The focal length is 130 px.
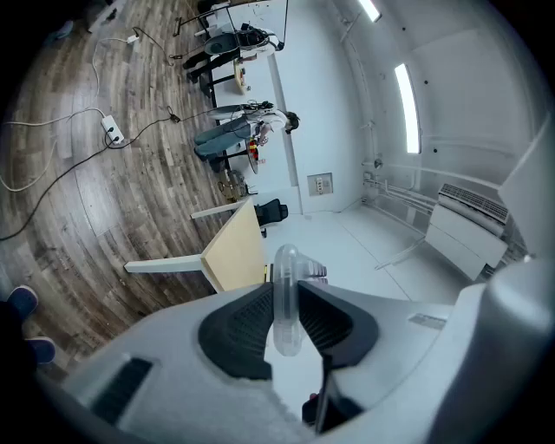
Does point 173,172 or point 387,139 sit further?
point 387,139

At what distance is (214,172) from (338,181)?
2.470 meters

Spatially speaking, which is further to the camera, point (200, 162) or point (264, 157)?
point (264, 157)

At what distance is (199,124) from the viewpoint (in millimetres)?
1621

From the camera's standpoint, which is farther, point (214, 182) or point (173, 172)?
point (214, 182)

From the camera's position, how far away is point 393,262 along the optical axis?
1302 millimetres

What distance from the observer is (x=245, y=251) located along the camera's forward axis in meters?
0.913

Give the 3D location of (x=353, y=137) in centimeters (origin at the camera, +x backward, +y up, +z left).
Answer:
(-223.3, 170.3, -150.9)

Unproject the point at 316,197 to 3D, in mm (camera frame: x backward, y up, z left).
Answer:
(-2774, 490, -801)

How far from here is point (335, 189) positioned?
2703 millimetres

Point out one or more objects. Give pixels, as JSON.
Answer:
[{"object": "calculator", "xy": [285, 264]}]

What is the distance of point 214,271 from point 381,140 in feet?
10.195

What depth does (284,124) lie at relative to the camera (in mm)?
1517

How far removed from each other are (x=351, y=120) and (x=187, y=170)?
3037mm

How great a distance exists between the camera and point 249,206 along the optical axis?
1223 mm

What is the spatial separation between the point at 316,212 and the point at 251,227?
81.54 inches

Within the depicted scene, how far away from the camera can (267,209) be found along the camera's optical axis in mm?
2593

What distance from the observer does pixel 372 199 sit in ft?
8.255
